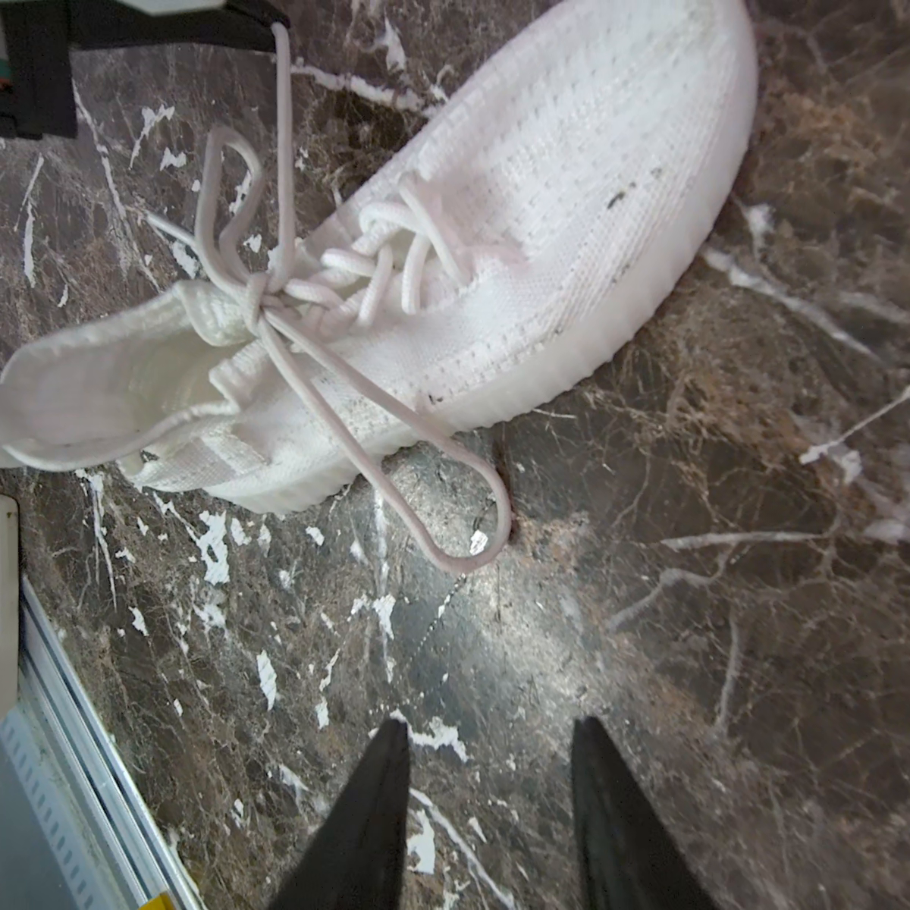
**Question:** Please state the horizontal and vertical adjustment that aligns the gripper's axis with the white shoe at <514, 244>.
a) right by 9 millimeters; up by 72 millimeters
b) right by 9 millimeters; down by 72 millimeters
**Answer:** a) right by 9 millimeters; up by 72 millimeters

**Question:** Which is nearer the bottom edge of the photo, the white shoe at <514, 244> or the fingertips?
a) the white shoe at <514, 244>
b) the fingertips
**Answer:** b) the fingertips

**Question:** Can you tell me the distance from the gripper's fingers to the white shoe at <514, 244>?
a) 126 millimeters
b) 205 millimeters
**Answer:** a) 126 millimeters

